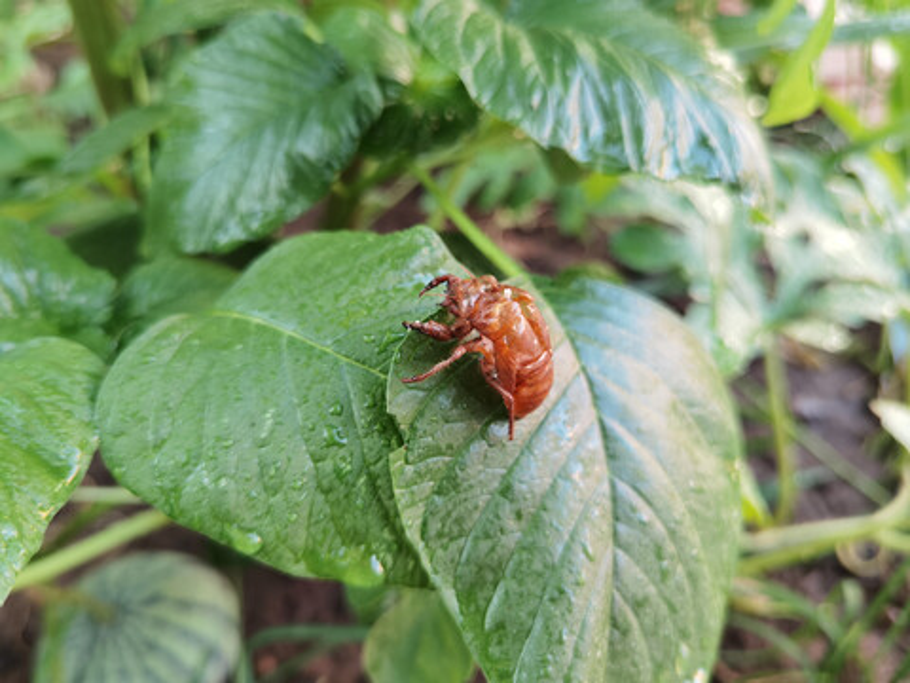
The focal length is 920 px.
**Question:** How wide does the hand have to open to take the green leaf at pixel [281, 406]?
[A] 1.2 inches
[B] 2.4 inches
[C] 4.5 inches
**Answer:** [B] 2.4 inches

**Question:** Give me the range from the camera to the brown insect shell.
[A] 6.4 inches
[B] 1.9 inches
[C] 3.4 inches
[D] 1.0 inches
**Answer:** [A] 6.4 inches

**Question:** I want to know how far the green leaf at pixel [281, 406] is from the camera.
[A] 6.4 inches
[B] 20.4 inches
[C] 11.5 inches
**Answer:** [A] 6.4 inches

